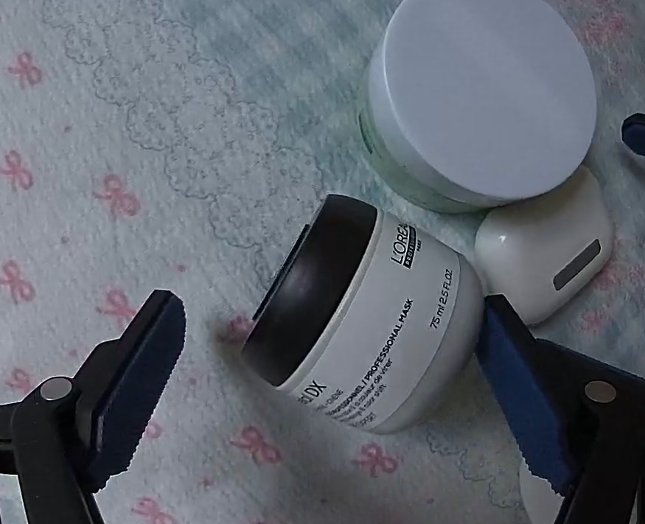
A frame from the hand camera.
distance camera to the spot at column 620, row 7	15 cm
the spot at column 495, row 486 distance from lens	15 cm
sensor-to-spot at column 615, row 157 distance	15 cm
estimated depth of the spot at column 390, row 376	10 cm
range to the spot at column 1, row 156	13 cm
true distance the spot at column 620, row 7 to the spot at column 495, row 486	22 cm
the spot at column 248, row 451 depth from viewpoint	14 cm
